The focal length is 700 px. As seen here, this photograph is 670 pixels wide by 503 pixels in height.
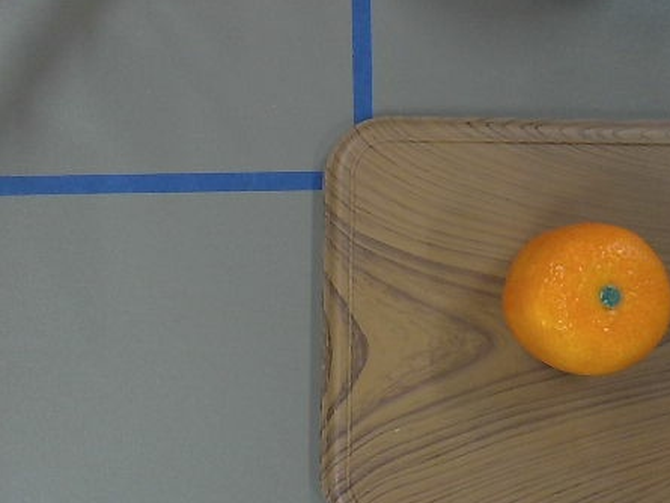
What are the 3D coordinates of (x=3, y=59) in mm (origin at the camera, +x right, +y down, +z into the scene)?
(-175, -102, 367)

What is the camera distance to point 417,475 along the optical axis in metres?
0.353

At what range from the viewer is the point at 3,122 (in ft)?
1.200

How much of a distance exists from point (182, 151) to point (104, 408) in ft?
0.465

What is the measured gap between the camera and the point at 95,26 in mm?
370

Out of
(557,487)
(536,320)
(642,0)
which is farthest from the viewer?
(642,0)

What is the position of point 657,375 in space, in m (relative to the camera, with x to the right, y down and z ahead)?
(0.163, 0.063, 0.361)

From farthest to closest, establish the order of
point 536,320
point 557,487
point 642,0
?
1. point 642,0
2. point 557,487
3. point 536,320

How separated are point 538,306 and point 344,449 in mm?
120

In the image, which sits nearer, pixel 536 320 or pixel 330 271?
pixel 536 320

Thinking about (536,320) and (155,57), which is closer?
(536,320)

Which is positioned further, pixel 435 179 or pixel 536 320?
pixel 435 179

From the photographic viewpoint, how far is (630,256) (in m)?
0.313

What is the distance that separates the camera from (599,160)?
14.33 inches

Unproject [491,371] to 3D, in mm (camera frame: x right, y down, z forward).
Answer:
(79, 61, 357)

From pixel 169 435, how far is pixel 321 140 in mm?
175

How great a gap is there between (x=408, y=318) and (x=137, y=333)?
0.464 ft

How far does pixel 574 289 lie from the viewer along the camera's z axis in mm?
310

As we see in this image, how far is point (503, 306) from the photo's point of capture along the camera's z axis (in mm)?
339

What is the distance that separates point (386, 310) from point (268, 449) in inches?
3.75

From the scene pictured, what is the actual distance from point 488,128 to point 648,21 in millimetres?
105

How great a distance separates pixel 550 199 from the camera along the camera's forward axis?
0.362 metres

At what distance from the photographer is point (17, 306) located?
0.361 metres
